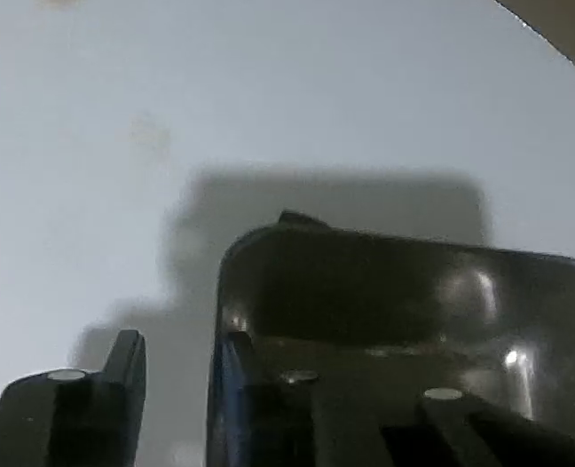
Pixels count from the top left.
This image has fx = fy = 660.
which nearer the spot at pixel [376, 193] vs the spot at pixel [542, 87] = The spot at pixel [376, 193].
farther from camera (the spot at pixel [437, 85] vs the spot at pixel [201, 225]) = The spot at pixel [437, 85].
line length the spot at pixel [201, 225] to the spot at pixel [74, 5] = 4.7 inches.
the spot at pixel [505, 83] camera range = 11.7 inches.
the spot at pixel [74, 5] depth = 10.2 inches.
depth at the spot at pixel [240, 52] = 10.5 inches.
